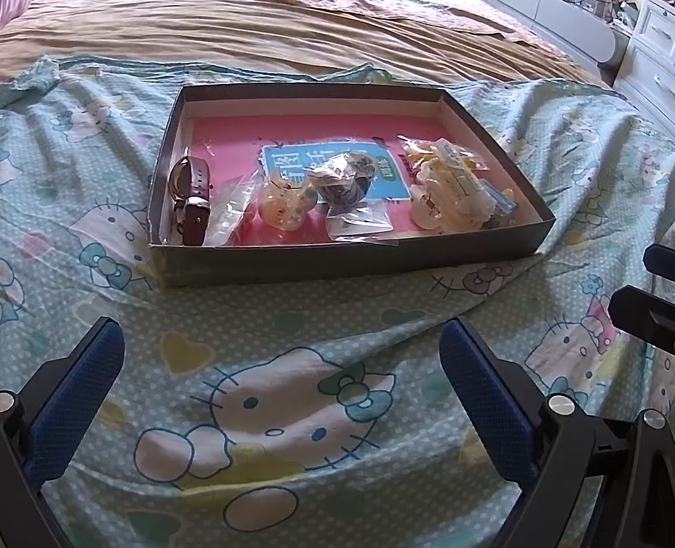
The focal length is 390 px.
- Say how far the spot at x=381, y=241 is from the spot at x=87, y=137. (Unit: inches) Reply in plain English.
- About 12.5 inches, straight-line.
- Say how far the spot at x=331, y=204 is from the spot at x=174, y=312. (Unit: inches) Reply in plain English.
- About 4.9 inches, straight-line.
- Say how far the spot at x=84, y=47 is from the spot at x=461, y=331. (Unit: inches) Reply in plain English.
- About 28.5 inches, straight-line.
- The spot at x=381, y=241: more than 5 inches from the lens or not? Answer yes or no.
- yes
